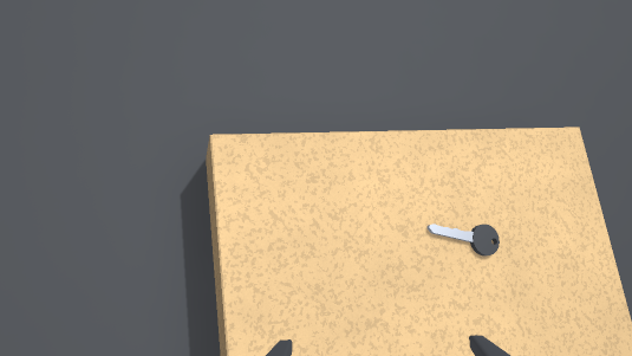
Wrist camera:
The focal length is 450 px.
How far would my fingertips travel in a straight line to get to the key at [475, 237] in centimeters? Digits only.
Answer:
13.3
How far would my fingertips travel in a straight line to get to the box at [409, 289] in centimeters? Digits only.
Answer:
9.9
